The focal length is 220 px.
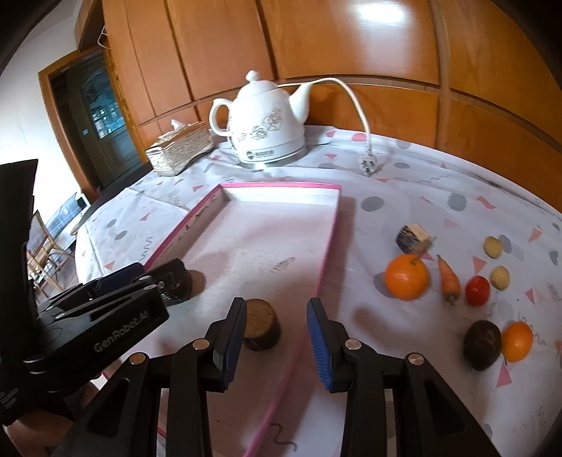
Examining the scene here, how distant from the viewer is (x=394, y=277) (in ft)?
0.519

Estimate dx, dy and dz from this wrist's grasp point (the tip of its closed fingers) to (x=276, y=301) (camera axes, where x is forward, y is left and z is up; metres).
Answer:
(0.060, 0.000, -0.013)

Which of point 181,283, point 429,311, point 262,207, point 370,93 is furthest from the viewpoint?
point 370,93

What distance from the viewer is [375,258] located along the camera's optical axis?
7.88 inches

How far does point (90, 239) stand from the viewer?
38.7 cm

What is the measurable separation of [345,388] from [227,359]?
0.047 meters

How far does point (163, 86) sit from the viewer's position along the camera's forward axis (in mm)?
637

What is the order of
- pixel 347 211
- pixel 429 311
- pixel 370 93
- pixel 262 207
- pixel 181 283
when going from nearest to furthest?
pixel 429 311
pixel 181 283
pixel 347 211
pixel 262 207
pixel 370 93

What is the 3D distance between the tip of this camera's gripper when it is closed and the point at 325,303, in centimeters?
6.5

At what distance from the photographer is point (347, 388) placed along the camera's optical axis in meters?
0.064

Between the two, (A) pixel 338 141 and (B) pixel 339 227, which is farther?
(A) pixel 338 141

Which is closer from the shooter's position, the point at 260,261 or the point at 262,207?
the point at 260,261

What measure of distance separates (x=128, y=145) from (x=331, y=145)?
4.476 m

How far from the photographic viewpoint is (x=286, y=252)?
229mm

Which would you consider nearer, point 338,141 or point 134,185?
point 338,141

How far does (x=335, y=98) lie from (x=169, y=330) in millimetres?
508

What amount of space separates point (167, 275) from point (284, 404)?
126 mm

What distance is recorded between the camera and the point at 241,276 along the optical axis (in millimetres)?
217

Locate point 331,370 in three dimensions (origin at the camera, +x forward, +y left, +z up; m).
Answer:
(0.069, -0.020, -0.046)

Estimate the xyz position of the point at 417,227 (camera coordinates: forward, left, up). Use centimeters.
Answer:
(18.4, -14.2, 1.8)

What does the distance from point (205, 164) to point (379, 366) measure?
0.547 m

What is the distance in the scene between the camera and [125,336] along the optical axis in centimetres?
7.3

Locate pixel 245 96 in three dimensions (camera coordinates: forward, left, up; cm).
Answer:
(33.3, 5.7, 27.9)

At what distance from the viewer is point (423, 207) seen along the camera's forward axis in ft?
0.764

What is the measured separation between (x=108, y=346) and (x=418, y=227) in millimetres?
255

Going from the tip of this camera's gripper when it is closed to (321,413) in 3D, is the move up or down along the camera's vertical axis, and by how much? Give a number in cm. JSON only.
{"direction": "down", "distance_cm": 8.0}

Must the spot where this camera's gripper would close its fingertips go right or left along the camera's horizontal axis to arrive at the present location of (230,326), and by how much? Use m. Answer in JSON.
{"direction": "left", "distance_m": 0.022}
